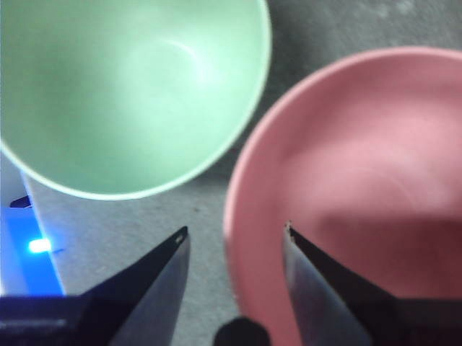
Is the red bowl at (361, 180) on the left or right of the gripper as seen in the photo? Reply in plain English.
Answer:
Easy: right.
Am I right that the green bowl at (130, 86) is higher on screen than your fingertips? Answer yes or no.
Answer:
Yes.
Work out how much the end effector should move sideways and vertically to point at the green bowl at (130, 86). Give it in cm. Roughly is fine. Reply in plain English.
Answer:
Shift it 7 cm to the left and 5 cm up.
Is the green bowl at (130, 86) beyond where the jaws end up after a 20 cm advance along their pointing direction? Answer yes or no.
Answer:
No.
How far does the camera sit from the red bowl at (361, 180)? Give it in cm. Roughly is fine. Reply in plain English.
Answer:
About 20 cm.
